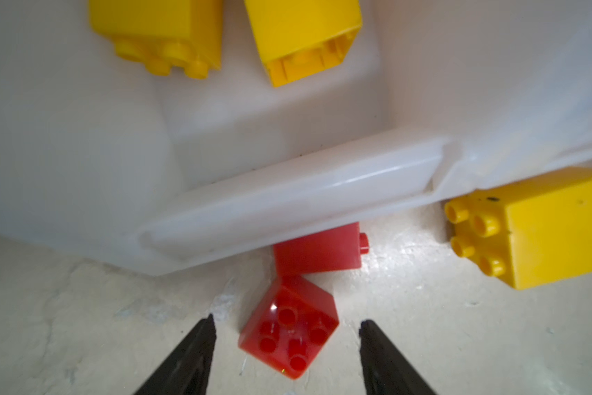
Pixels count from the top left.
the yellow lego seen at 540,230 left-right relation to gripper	right
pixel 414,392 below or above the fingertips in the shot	below
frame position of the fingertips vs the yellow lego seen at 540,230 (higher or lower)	lower
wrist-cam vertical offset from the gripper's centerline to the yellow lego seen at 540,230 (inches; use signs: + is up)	+1.8
